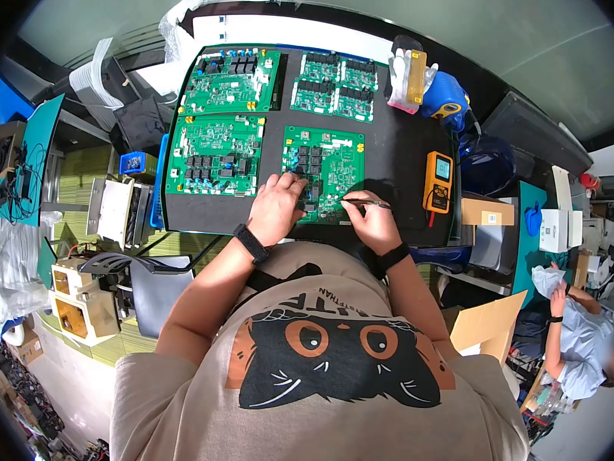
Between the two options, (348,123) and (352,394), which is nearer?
(352,394)

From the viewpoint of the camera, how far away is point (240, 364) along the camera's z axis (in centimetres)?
17.0

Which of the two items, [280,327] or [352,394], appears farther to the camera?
[280,327]

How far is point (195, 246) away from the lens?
121.5cm

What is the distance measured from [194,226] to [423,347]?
45.3 cm

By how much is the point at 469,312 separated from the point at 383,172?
0.468 meters

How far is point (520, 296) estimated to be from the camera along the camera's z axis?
54.9cm

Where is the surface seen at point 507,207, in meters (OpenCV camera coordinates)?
(0.743, -0.089, 0.639)

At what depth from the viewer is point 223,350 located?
0.188m

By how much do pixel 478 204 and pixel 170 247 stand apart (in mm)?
1516

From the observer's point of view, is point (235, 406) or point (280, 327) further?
point (280, 327)

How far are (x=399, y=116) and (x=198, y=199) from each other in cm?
49.7

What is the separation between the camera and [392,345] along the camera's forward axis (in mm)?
194

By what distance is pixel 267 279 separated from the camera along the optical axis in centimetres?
35.6

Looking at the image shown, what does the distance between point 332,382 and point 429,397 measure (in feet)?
0.299

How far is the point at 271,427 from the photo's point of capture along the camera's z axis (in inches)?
4.99

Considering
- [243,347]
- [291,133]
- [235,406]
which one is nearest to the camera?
[235,406]

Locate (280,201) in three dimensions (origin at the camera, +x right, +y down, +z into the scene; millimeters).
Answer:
(-42, -46, 373)

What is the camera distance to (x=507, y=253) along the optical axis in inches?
35.26

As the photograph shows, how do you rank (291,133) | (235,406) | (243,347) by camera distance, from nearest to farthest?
1. (235,406)
2. (243,347)
3. (291,133)

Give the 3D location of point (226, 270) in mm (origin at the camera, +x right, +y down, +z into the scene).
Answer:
(-120, 59, 336)

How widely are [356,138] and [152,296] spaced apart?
96.9 centimetres

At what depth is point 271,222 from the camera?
14.33 inches
